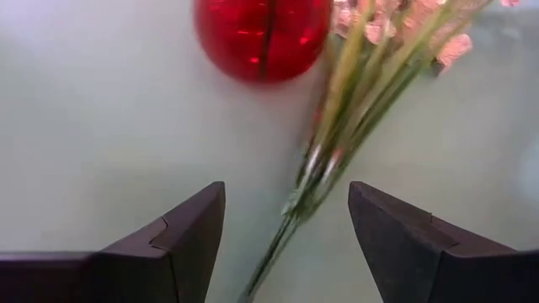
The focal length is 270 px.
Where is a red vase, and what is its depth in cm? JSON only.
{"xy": [263, 36], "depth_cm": 12.3}
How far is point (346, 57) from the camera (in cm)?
13.8
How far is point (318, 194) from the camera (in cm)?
14.1
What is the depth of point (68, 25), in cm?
15.0
